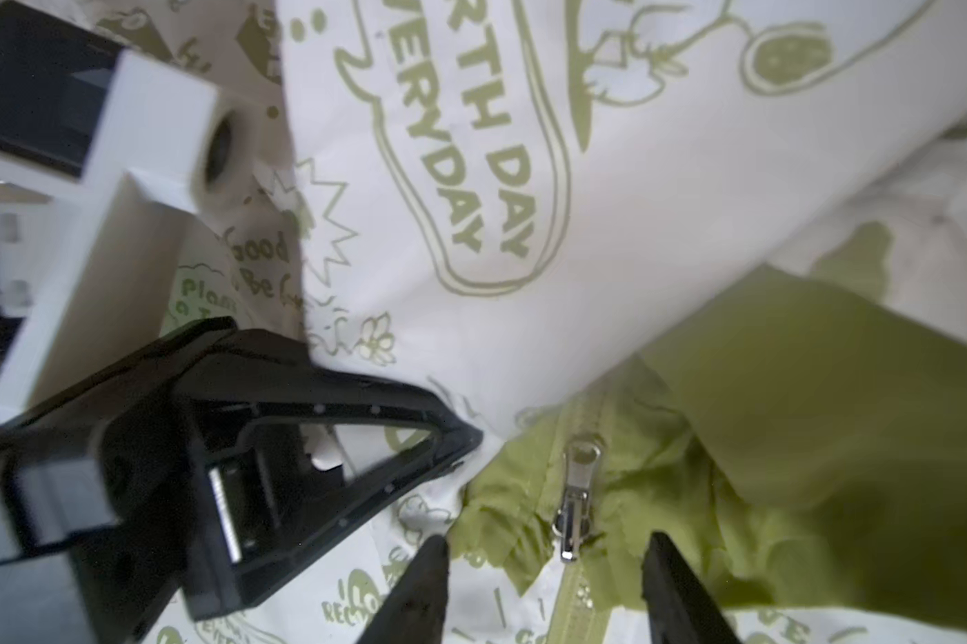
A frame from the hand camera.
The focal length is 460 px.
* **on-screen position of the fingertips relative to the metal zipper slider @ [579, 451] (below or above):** Below
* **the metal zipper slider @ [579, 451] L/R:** Right
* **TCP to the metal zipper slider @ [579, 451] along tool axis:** 4 cm
